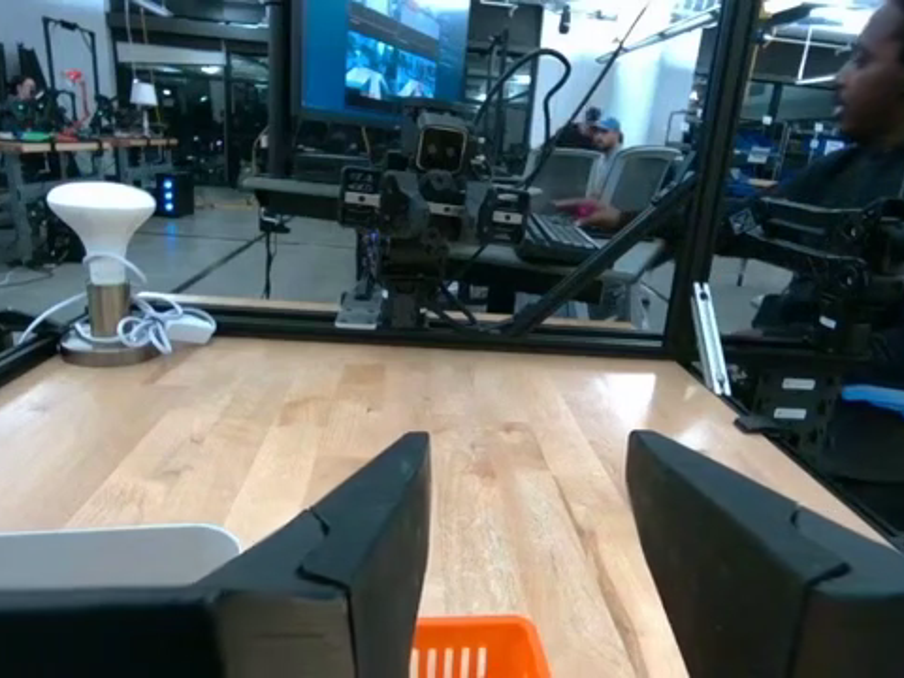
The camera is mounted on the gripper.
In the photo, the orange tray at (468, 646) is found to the left of the gripper.
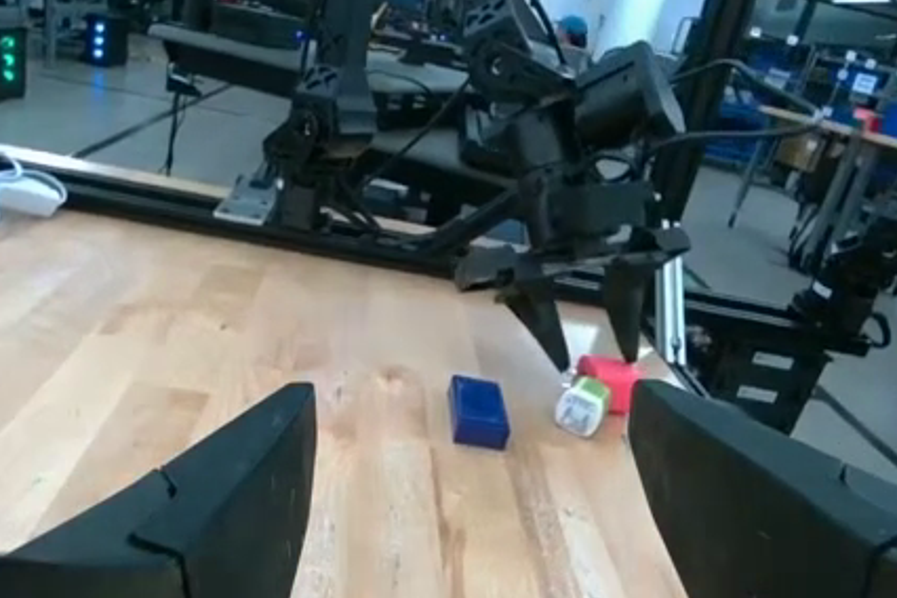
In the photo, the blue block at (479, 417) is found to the right of the gripper.
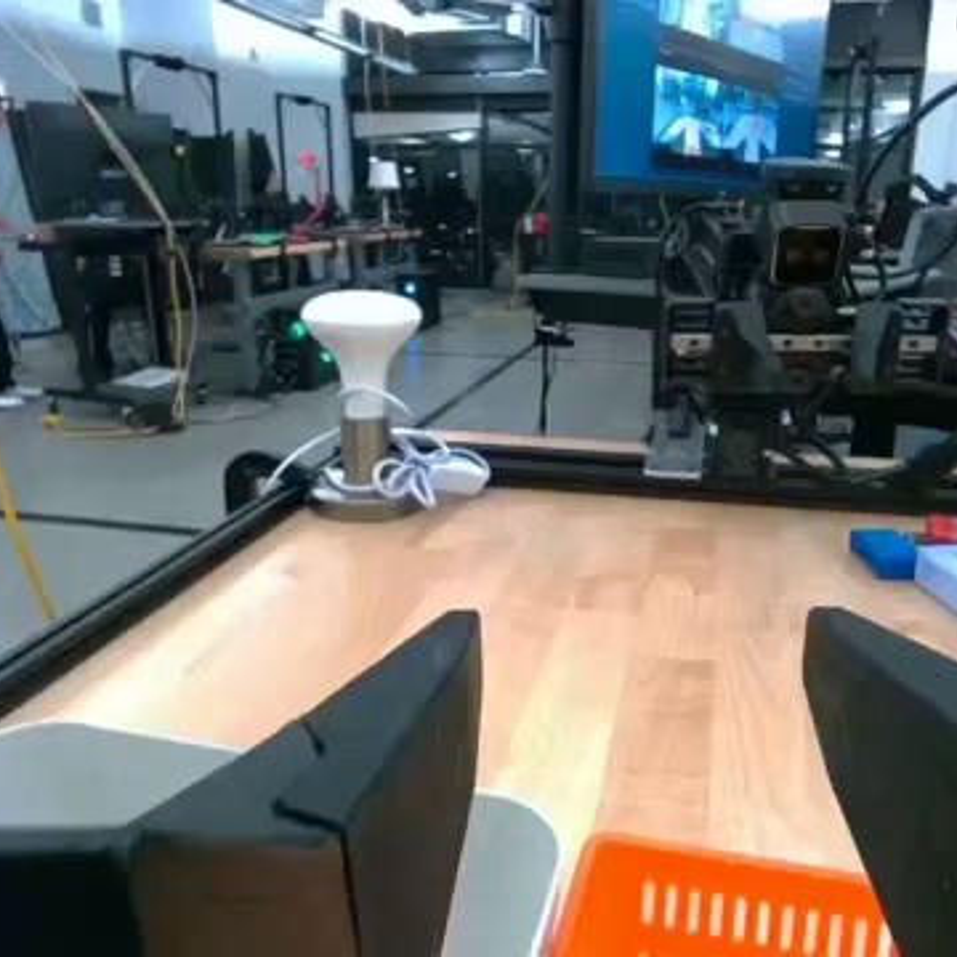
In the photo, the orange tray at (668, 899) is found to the right of the gripper.
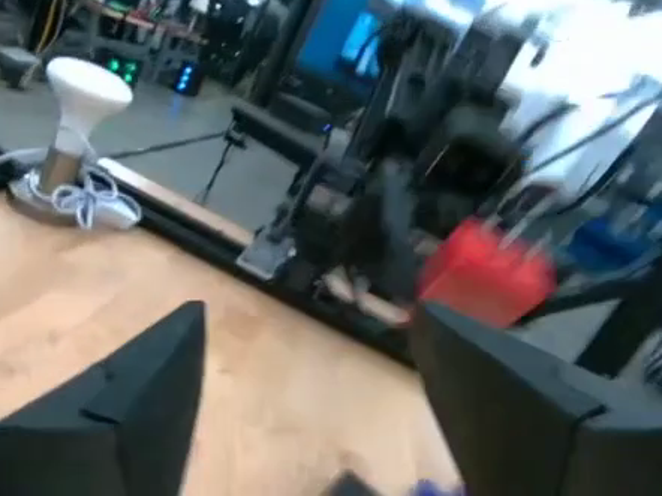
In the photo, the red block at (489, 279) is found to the right of the gripper.
